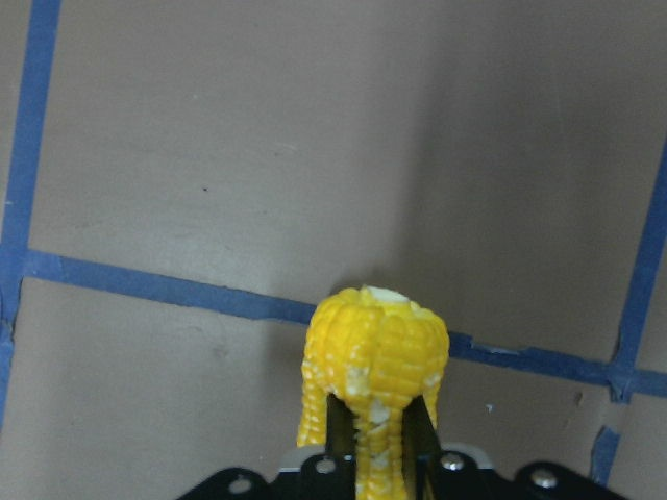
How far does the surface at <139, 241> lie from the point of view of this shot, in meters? ~0.179 meters
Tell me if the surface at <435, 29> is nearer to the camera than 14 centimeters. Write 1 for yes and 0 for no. 0
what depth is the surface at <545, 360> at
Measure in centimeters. ~18.9 centimeters
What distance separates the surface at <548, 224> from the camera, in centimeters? ~18.4 centimeters
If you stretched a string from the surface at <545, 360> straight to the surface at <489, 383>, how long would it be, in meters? ~0.024 meters
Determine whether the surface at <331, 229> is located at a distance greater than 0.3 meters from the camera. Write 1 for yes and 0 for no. 0
